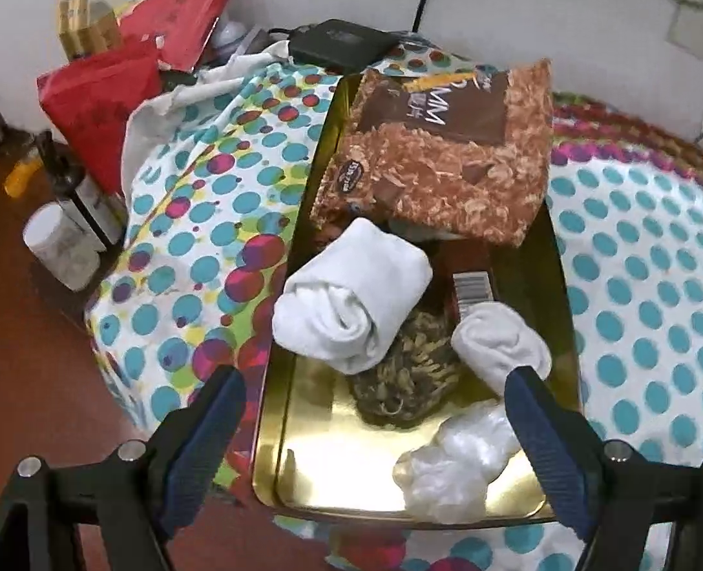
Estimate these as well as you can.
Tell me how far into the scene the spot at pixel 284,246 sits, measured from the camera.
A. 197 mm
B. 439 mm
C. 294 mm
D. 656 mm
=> C. 294 mm
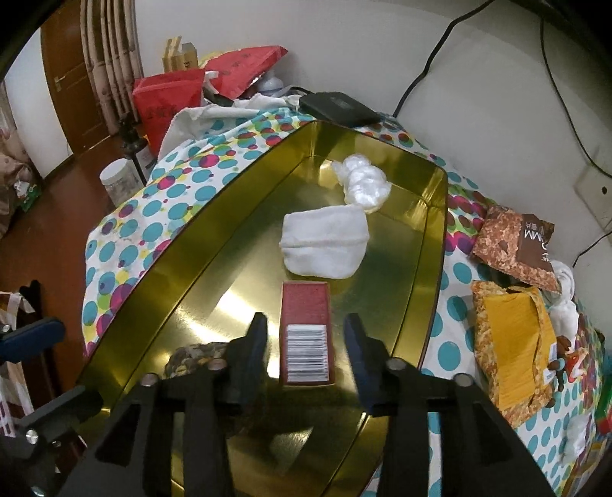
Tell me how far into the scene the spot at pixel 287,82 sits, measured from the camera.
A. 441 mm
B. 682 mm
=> A. 441 mm
